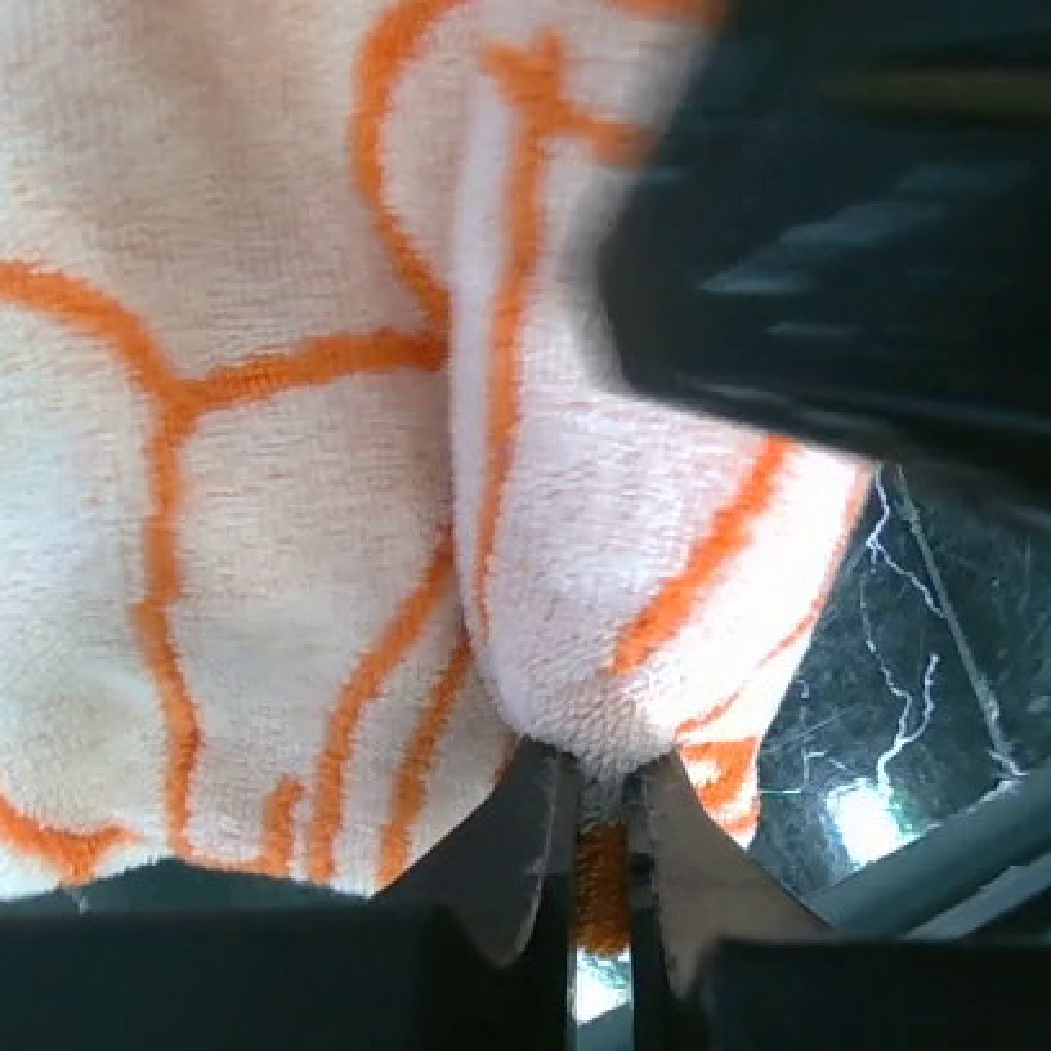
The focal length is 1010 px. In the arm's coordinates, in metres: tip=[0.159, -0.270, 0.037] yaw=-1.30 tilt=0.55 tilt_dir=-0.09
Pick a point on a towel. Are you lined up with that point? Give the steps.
Towel: pixel (238, 490)
Spot straight below the gripper: (609, 757)
Error right in the picture ~ -0.047 m
Error up in the picture ~ 0.042 m
Picture right, in the arm's axes = (cos(yaw), sin(yaw)) = (cos(-1.30), sin(-1.30)) = (0.267, -0.964)
Picture up, in the arm's axes = (-sin(yaw), cos(yaw)) = (0.964, 0.267)
Move = error right * picture right + error up * picture up = -0.047 * (0.267, -0.964) + 0.042 * (0.964, 0.267) = (0.028, 0.057) m
New position = tip + move = (0.159, -0.270) + (0.028, 0.057) = (0.187, -0.213) m
Distance to move = sqrt(0.028**2 + 0.057**2) = 0.064 m
Lined up (within 0.02 m)? 0.064 >= 0.02, so no
